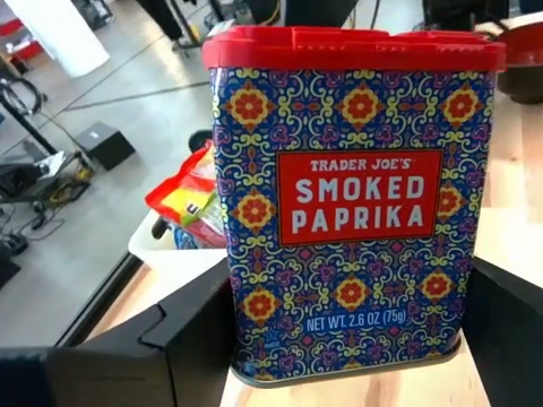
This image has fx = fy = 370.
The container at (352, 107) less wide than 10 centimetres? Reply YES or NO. YES
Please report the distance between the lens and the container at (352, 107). ~7.2 centimetres
